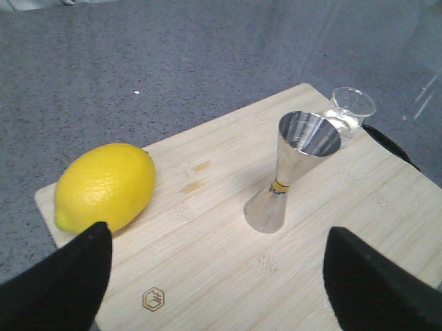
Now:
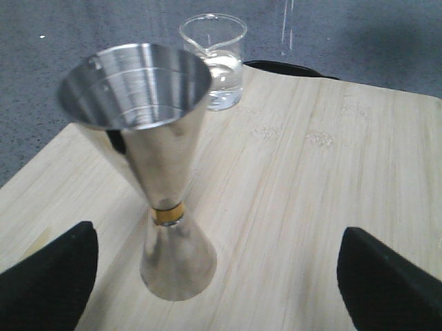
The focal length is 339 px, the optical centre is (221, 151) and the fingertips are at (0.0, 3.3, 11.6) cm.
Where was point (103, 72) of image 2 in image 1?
[298, 118]
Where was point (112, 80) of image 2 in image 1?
[300, 123]
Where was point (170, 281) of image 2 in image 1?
[259, 219]
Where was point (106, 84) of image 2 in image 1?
[296, 123]
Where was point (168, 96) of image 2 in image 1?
[316, 142]
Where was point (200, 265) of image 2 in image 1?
[276, 221]
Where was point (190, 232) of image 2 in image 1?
[281, 203]
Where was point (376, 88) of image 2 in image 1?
[440, 190]
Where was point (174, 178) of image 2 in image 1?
[297, 175]
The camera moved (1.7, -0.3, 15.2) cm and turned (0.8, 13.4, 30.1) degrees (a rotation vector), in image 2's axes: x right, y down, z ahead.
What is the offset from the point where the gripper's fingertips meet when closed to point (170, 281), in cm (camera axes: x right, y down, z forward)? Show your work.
Match in image 1: (259, 219)
Lens distortion: small
Without the rotation = (259, 219) rotated by (-0.8, -13.4, -30.1) degrees = (213, 215)
Shift in y = 215 - 281 = -66 px
Pixels from centre = 215 - 151 = 64 px
Depth = (focal length × move down - pixels from centre × move ahead) / shift = (339 × (-0.3) - 64 × 15.2) / (-66) = (-101.7 - 972.8) / (-66) = -1074.5 / (-66) = 16.3 cm
Right of the camera = (x - centre x) × depth / focal length = (170 - 221) × 16.3 / 339 = -2.5 cm
Down from the camera = (y - centre y) × depth / focal length = (281 - 151) × 16.3 / 339 = 6.3 cm
Offset = (right, down, depth) - fingertips = (-2.5, 6.3, 16.3) - (0.0, 3.3, 11.6) = (-2.5, 3.0, 4.7) cm
Between the fingers? no
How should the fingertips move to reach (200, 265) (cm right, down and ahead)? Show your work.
Match in image 1: (276, 221)
Lens distortion: small
Without the rotation = (276, 221) rotated by (-0.8, -13.4, -30.1) degrees = (228, 208)
Shift in y = 208 - 265 = -57 px
Pixels from centre = 208 - 151 = 57 px
Depth = (focal length × move down - pixels from centre × move ahead) / shift = (339 × (-0.3) - 57 × 15.2) / (-57) = (-101.7 - 866.4) / (-57) = -968.1 / (-57) = 17.0 cm
Right of the camera = (x - centre x) × depth / focal length = (200 - 221) × 17.0 / 339 = -1.1 cm
Down from the camera = (y - centre y) × depth / focal length = (265 - 151) × 17.0 / 339 = 5.7 cm
Offset = (right, down, depth) - fingertips = (-1.1, 5.7, 17.0) - (0.0, 3.3, 11.6) = (-1.1, 2.4, 5.4) cm
Between the fingers? no
